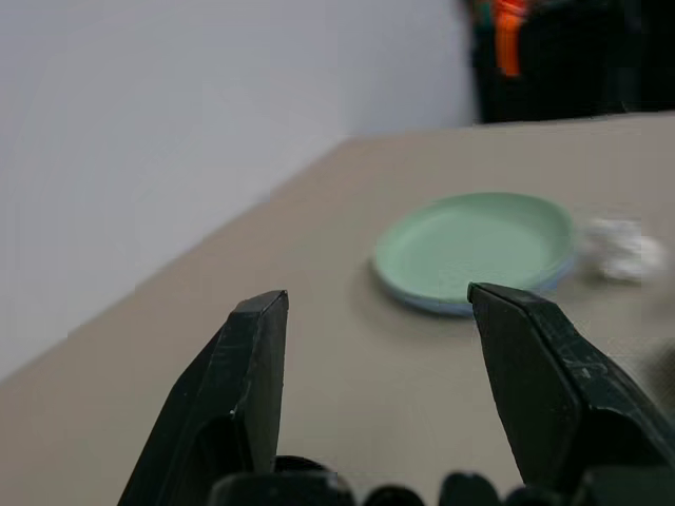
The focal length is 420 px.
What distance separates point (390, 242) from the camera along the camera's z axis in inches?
18.19

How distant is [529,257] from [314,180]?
0.44 m

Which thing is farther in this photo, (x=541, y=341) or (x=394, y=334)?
(x=394, y=334)

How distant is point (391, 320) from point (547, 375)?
12.37 inches

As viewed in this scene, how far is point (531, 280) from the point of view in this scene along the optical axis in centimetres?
34.9

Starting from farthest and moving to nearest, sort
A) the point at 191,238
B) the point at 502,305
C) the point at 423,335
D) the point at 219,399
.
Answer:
1. the point at 191,238
2. the point at 423,335
3. the point at 502,305
4. the point at 219,399

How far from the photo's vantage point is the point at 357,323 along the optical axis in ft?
1.27

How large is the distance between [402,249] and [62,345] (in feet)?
1.39

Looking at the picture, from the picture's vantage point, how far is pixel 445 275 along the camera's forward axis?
15.85 inches

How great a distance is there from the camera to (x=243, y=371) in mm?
65

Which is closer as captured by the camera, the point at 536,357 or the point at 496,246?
the point at 536,357

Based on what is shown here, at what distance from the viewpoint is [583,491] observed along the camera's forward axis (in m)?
0.05

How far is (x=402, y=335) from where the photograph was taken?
359 mm

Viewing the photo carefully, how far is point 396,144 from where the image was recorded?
0.79 metres

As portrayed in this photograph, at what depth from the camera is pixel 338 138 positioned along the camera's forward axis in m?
0.92

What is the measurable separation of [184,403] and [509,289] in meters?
0.07

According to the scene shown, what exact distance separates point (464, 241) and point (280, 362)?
37.7 cm

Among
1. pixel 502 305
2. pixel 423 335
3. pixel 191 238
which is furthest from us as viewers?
pixel 191 238

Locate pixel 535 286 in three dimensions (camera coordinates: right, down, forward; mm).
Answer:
(162, 26, 340)

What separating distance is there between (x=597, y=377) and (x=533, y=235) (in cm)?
38.4

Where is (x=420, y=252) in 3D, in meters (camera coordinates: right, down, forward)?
(0.088, -0.003, 0.444)

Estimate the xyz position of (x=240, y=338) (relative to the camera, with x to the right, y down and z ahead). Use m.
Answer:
(-0.016, 0.014, 0.072)

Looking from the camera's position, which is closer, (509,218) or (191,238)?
(509,218)
